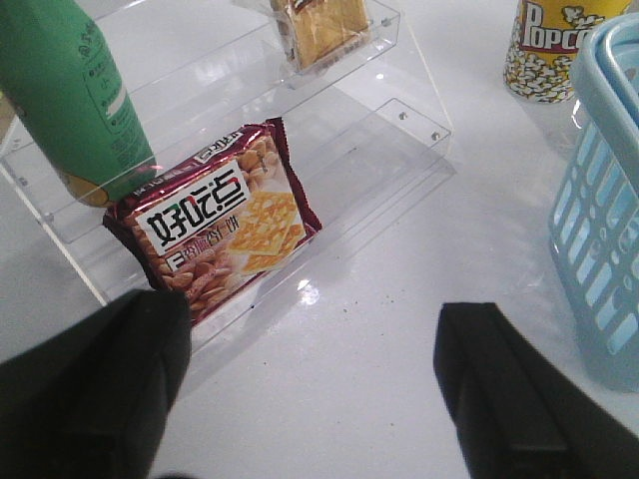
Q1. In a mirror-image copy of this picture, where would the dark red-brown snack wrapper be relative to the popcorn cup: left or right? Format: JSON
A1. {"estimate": "right"}

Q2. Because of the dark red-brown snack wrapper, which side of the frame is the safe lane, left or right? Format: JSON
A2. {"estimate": "right"}

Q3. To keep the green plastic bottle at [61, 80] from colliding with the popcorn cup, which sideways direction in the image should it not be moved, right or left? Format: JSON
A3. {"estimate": "right"}

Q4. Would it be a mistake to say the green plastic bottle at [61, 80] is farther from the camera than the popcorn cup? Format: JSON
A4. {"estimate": "yes"}

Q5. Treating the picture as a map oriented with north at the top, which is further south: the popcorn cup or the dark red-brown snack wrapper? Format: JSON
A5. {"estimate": "the dark red-brown snack wrapper"}

